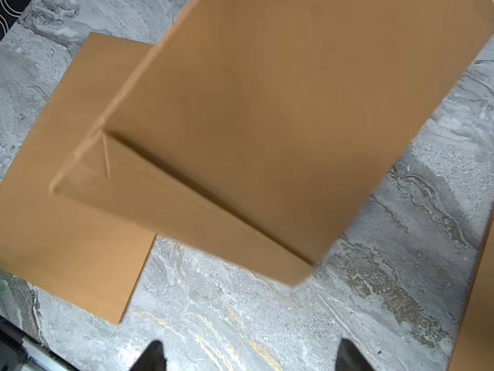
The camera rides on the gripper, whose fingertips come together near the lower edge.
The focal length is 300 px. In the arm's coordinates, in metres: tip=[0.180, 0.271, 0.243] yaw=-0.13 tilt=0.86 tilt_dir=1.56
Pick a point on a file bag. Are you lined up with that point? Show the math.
File bag: at (277, 108)
Where the gripper would land if lowered straight down: (283, 332)
Error right in the picture ≈ 0.008 m
Error up in the picture ≈ 0.108 m
Picture right, in the arm's axes = (cos(yaw), sin(yaw)) = (cos(-0.13), sin(-0.13)) = (0.992, -0.130)
Picture up, in the arm's axes = (-sin(yaw), cos(yaw)) = (0.130, 0.992)
Move = error right × picture right + error up × picture up = 0.008 × (0.992, -0.130) + 0.108 × (0.130, 0.992) = (0.022, 0.106) m
Goal = tip + move = (0.180, 0.271) + (0.022, 0.106) = (0.202, 0.377) m
Length of the move = √(0.022² + 0.106²) = 0.108 m
Lined up (within 0.02 m)? 0.108 ≥ 0.02, so no
